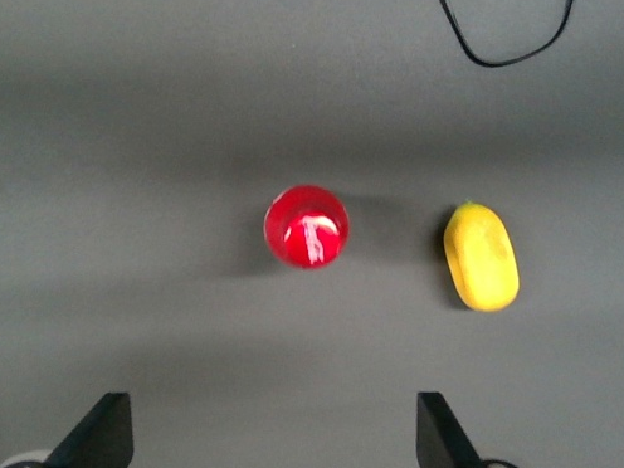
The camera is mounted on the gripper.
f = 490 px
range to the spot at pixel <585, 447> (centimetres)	42.8
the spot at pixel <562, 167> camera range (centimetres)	41.1
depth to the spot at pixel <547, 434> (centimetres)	42.5
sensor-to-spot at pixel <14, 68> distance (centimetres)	37.8
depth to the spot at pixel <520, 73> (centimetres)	40.4
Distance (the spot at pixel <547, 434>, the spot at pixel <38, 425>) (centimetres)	43.7
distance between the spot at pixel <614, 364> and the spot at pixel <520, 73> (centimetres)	26.3
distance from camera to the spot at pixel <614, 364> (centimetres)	42.5
